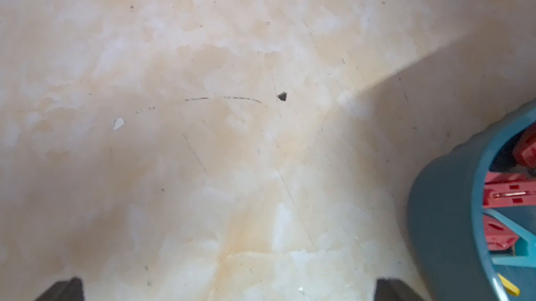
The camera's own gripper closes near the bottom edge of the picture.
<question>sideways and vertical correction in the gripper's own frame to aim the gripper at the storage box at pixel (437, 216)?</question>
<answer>Move 10.8cm to the right and 3.3cm down.</answer>
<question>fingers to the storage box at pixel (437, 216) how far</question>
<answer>Something like 13.0cm.</answer>
